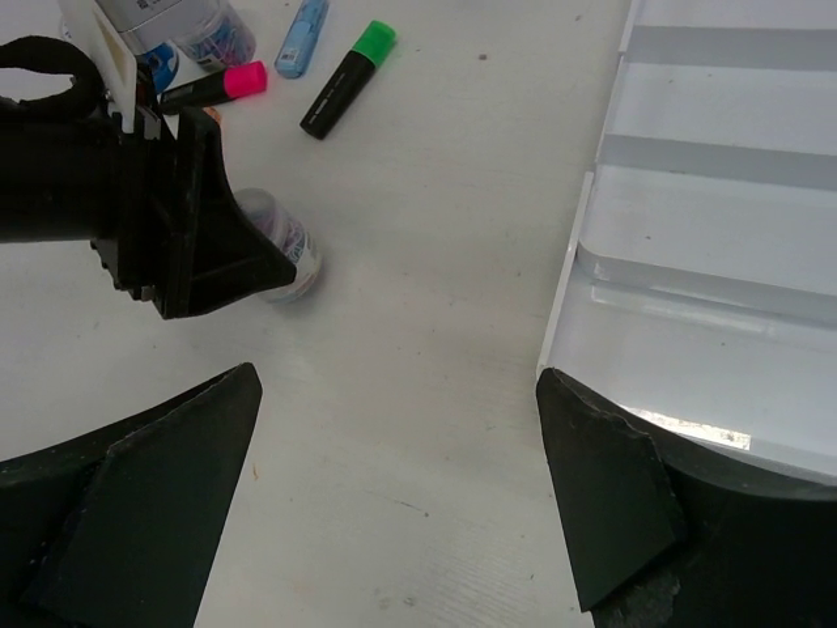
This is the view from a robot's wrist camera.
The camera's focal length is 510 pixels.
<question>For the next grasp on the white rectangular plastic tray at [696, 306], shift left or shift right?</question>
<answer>Right</answer>
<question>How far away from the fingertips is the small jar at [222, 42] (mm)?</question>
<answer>Roughly 414 mm</answer>
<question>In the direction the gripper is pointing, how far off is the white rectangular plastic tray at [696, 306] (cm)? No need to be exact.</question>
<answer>Roughly 11 cm</answer>
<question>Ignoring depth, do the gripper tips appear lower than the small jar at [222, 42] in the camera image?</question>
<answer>Yes</answer>
